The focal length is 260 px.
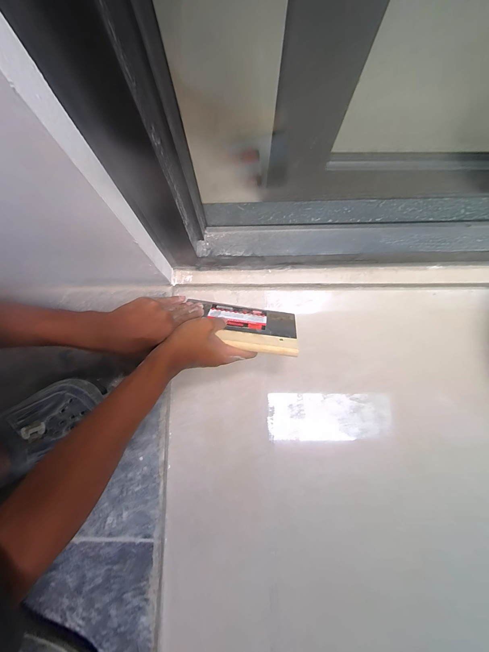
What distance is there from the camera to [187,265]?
454 mm

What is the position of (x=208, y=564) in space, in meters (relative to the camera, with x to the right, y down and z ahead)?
(-0.057, 0.380, 0.414)

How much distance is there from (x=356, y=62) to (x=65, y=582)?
97.1 centimetres

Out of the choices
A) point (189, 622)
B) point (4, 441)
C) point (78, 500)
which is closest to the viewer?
point (78, 500)

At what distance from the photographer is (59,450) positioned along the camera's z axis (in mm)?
298

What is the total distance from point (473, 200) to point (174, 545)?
0.756m

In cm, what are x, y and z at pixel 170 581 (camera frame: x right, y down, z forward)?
(-11.8, 40.6, 41.3)

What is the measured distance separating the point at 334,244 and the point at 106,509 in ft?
1.806

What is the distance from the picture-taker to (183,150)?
0.913 feet

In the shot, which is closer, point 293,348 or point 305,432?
point 293,348

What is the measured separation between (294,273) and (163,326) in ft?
0.808

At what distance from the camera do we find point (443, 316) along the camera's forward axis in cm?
47.2

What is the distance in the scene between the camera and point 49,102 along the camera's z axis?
6.78 inches

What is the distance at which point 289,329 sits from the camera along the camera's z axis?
43.6 cm

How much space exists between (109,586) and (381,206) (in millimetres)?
726

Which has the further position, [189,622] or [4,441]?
[189,622]

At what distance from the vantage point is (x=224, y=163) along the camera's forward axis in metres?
0.492

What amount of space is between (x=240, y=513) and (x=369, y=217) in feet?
1.746

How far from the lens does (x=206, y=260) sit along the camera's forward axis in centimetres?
43.8

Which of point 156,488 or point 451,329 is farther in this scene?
point 451,329

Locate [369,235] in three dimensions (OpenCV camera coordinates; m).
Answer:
(0.207, -0.149, 0.429)

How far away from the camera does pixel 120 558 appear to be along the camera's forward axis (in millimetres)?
387

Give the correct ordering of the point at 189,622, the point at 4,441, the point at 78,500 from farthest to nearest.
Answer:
the point at 189,622, the point at 4,441, the point at 78,500
